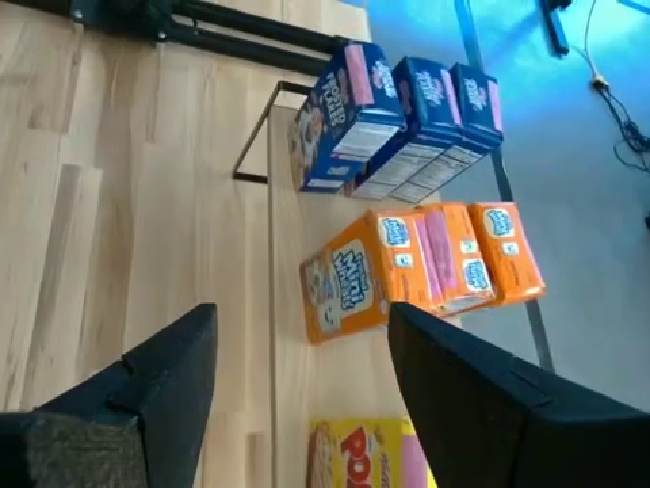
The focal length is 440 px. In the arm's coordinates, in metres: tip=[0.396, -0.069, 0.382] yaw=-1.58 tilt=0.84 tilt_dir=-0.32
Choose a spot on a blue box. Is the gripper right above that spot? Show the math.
Blue box: pixel (428, 134)
Going straight down, the gripper lands at: (152, 411)
Offset right in the image ~ 0.164 m
Offset up in the image ~ 0.193 m
Image right, in the arm's axes = (cos(yaw), sin(yaw)) = (cos(-1.58), sin(-1.58)) = (-0.009, -1.000)
Image up, in the arm's axes = (-sin(yaw), cos(yaw)) = (1.000, -0.009)
Move = offset right * image right + offset up * image up = 0.164 * (-0.009, -1.000) + 0.193 * (1.000, -0.009) = (0.192, -0.166) m
Target = tip + move = (0.396, -0.069) + (0.192, -0.166) = (0.588, -0.235) m
Distance to move = sqrt(0.192**2 + (-0.166)**2) = 0.254 m
Lined up (within 0.02 m)? 0.254 >= 0.02, so no
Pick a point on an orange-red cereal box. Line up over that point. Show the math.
Orange-red cereal box: pixel (462, 270)
Going straight down, the gripper lands at: (152, 411)
Offset right in the image ~ 0.169 m
Offset up in the image ~ 0.079 m
Image right, in the arm's axes = (cos(yaw), sin(yaw)) = (cos(-1.58), sin(-1.58)) = (-0.009, -1.000)
Image up, in the arm's axes = (-sin(yaw), cos(yaw)) = (1.000, -0.009)
Move = offset right * image right + offset up * image up = 0.169 * (-0.009, -1.000) + 0.079 * (1.000, -0.009) = (0.077, -0.170) m
Target = tip + move = (0.396, -0.069) + (0.077, -0.170) = (0.473, -0.239) m
Distance to move = sqrt(0.077**2 + (-0.170)**2) = 0.187 m
Lined up before the move (within 0.02 m)? 0.187 >= 0.02, so no
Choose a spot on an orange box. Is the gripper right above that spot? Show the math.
Orange box: pixel (512, 269)
Going straight down, the gripper lands at: (152, 411)
Offset right in the image ~ 0.211 m
Offset up in the image ~ 0.084 m
Image right, in the arm's axes = (cos(yaw), sin(yaw)) = (cos(-1.58), sin(-1.58)) = (-0.009, -1.000)
Image up, in the arm's axes = (-sin(yaw), cos(yaw)) = (1.000, -0.009)
Move = offset right * image right + offset up * image up = 0.211 * (-0.009, -1.000) + 0.084 * (1.000, -0.009) = (0.082, -0.212) m
Target = tip + move = (0.396, -0.069) + (0.082, -0.212) = (0.478, -0.281) m
Distance to move = sqrt(0.082**2 + (-0.212)**2) = 0.227 m
Lined up (within 0.02 m)? 0.227 >= 0.02, so no
